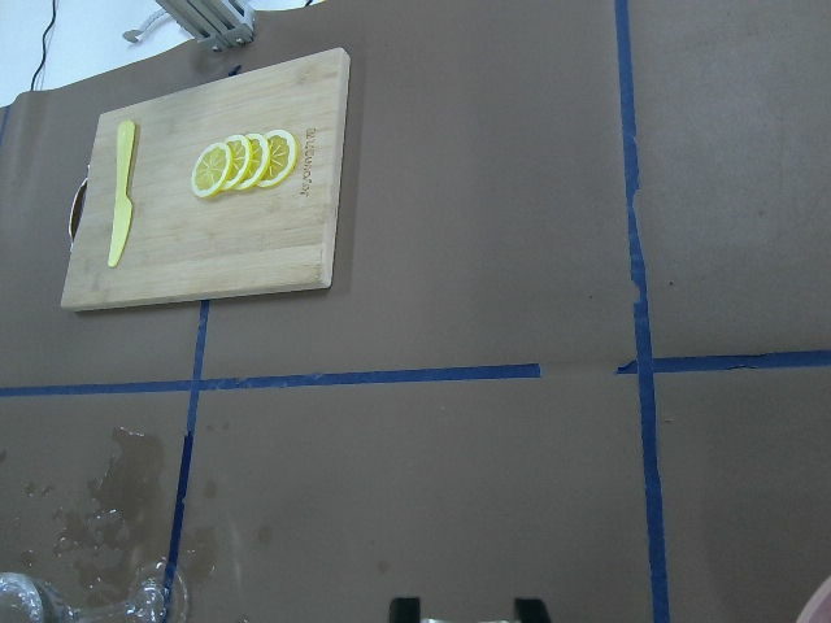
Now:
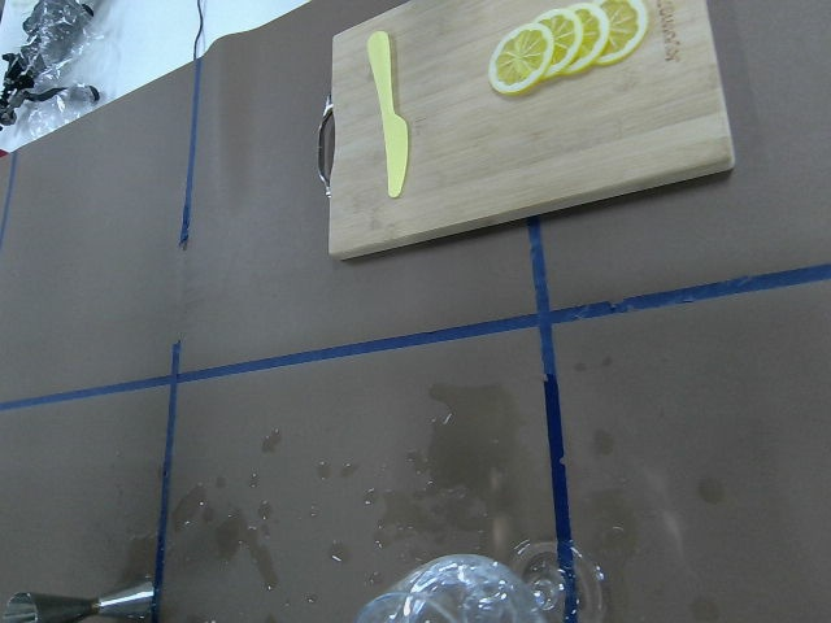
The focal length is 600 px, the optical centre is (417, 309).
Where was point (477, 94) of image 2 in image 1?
[182, 191]
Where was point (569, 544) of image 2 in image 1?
[174, 566]
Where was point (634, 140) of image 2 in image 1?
[268, 254]
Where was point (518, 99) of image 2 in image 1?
[207, 202]
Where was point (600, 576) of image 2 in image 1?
[187, 592]
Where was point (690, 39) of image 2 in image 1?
[317, 180]
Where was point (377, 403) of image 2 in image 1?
[76, 437]
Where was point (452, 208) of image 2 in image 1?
[148, 284]
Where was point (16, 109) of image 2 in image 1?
out of view
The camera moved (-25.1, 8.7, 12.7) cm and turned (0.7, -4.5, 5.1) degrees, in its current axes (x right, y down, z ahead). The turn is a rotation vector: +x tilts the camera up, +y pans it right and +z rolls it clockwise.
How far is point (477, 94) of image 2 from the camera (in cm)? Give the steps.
In image 1: (182, 191)
Lens distortion: small
Without the rotation = (182, 191) rotated by (-0.7, 4.5, -5.1) degrees = (226, 220)
Parallax in x = 226 - 477 = -251 px
Pixels from centre = 226 - 417 = -191 px
Depth = (focal length * move right - pixels from centre * move ahead) / parallax = (600 * (-25.1) - (-191) * 12.7) / (-251) = (-15060 - (-2425.7)) / (-251) = -12634.3 / (-251) = 50.3 cm
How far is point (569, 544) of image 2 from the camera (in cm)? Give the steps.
In image 1: (174, 566)
Lens distortion: small
Without the rotation = (174, 566) rotated by (-0.7, 4.5, -5.1) degrees = (249, 586)
Parallax in x = 249 - 569 = -320 px
Pixels from centre = 249 - 417 = -168 px
Depth = (focal length * move right - pixels from centre * move ahead) / parallax = (600 * (-25.1) - (-168) * 12.7) / (-320) = (-15060 - (-2133.6)) / (-320) = -12926.4 / (-320) = 40.4 cm
